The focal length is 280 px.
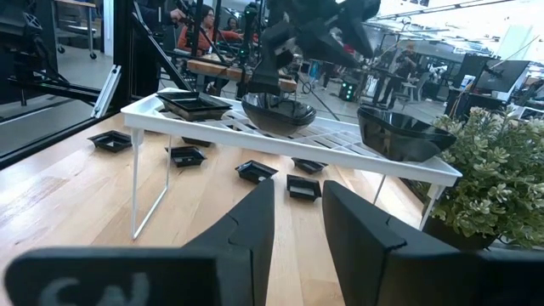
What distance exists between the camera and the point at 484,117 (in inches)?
12.73

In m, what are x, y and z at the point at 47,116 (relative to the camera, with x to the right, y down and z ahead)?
(-0.438, -0.072, 0.531)

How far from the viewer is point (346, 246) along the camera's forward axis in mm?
80

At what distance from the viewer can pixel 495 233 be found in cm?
28.6

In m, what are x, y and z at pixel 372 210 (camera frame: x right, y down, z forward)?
(0.028, 0.016, 0.078)

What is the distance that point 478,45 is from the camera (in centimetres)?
360.5

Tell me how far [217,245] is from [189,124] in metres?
0.209

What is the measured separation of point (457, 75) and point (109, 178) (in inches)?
174.43

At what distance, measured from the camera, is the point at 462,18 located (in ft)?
11.747

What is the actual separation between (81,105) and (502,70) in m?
4.484

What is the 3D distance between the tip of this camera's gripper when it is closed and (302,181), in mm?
381

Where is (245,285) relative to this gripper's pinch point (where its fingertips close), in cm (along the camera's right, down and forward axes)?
(-1.6, 0.6, -5.7)

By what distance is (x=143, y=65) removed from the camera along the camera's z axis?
22.36 inches

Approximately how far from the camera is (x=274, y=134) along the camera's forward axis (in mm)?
272

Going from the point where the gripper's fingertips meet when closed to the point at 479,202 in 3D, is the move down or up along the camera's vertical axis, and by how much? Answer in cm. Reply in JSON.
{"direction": "down", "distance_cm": 3.3}

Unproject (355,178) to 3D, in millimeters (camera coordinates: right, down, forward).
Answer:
(173, 50, 572)

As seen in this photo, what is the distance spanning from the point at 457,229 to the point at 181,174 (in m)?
0.382

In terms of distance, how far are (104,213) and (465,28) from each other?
4610 millimetres

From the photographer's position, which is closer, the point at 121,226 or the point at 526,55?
the point at 121,226

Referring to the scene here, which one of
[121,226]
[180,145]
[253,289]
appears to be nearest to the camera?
[253,289]

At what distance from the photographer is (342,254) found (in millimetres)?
83

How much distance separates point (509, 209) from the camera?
0.925ft

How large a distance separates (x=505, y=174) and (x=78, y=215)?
47.3 cm

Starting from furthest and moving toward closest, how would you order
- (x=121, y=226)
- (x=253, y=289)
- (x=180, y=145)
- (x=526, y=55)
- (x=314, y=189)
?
1. (x=526, y=55)
2. (x=180, y=145)
3. (x=314, y=189)
4. (x=121, y=226)
5. (x=253, y=289)

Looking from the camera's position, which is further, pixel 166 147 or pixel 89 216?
pixel 166 147

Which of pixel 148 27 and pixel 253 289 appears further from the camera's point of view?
pixel 148 27

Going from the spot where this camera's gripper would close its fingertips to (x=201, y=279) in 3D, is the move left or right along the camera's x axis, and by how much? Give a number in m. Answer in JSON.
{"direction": "left", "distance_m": 0.019}
